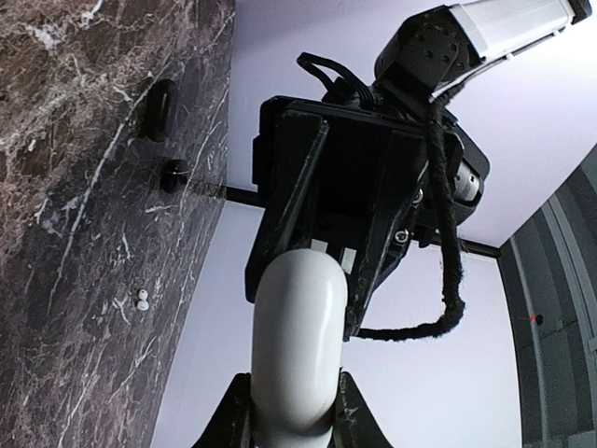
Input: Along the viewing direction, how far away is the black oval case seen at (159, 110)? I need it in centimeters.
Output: 28.9 cm.
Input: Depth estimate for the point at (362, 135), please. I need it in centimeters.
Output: 13.1 cm.
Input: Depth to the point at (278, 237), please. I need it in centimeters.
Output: 9.7 cm.
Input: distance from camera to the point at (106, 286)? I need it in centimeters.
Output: 28.2 cm.
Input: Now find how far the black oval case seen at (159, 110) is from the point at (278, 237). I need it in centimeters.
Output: 25.9 cm.
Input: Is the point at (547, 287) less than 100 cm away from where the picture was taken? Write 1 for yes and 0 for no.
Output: 0
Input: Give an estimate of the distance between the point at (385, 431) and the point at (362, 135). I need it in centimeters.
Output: 70.4 cm.
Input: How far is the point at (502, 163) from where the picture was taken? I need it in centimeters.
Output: 69.1 cm.
